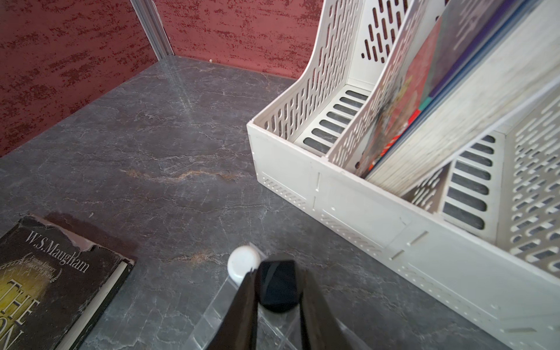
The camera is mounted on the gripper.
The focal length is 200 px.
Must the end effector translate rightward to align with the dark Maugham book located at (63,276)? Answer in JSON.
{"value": false}

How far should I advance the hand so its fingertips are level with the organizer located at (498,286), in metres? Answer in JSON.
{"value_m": 0.017}

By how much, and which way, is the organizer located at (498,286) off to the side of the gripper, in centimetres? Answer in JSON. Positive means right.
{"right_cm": 13.7}

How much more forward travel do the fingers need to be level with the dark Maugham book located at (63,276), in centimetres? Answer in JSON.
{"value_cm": 5.7}

